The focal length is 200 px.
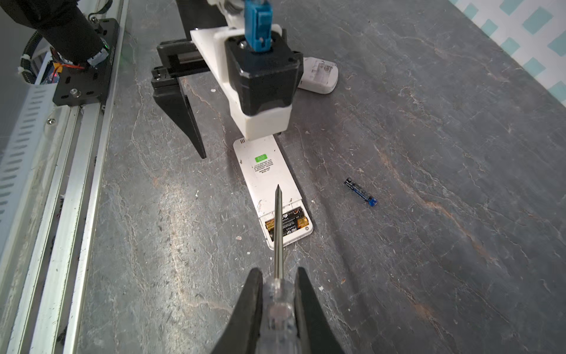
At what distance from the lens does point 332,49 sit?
373 mm

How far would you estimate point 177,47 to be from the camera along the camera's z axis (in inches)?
5.63

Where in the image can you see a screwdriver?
(278, 233)

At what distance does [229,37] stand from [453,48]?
1.578ft

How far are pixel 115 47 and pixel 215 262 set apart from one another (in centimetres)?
40.8

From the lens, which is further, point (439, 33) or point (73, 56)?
point (439, 33)

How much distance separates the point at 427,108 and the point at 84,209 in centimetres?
49.6

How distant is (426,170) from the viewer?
0.880 feet

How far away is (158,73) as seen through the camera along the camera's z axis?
0.568 ft

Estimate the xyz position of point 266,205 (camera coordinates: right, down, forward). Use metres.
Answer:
(-0.013, 0.039, 0.227)

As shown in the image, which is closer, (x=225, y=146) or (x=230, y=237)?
(x=230, y=237)

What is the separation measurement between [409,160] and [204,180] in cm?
27.9

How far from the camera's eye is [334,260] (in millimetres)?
220

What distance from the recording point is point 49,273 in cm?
20.9

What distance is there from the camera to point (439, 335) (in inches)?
7.59

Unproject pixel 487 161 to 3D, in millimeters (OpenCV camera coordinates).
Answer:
(290, -9, 275)

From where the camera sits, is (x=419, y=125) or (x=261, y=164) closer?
(x=261, y=164)

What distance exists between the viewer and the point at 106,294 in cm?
20.1
